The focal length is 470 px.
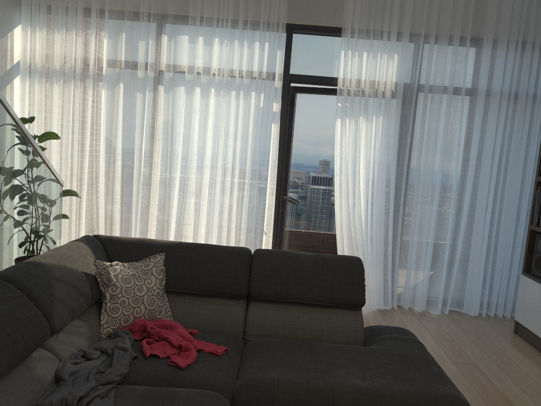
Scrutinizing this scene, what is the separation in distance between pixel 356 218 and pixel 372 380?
219 centimetres

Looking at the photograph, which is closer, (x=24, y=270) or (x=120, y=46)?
(x=24, y=270)

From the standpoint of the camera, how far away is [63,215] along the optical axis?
413 centimetres

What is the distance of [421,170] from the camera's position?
13.8 feet

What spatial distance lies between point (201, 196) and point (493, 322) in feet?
9.25

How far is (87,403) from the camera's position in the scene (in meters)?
1.57

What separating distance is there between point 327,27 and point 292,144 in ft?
3.67

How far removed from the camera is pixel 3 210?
7.17ft

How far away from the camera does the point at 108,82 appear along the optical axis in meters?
4.09

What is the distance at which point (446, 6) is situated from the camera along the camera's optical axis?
395 centimetres

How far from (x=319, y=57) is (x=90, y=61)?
6.67 feet

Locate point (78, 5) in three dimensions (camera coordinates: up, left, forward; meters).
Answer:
(1.69, 1.64, 4.01)

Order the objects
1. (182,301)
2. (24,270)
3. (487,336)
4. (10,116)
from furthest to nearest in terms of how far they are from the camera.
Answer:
(487,336)
(182,301)
(10,116)
(24,270)

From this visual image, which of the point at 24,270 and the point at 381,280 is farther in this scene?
the point at 381,280

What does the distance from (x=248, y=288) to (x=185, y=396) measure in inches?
36.1

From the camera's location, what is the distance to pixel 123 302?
2306 mm

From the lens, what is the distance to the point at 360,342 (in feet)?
8.19

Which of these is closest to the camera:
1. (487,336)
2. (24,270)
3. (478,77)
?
(24,270)

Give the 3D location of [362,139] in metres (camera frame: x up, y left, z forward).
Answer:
(0.56, -0.80, 4.11)

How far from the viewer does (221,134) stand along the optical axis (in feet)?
13.6

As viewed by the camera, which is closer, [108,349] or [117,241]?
[108,349]

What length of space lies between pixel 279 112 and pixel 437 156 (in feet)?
4.73

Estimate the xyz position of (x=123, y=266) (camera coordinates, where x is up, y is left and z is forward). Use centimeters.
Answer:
(-33, 76, 244)
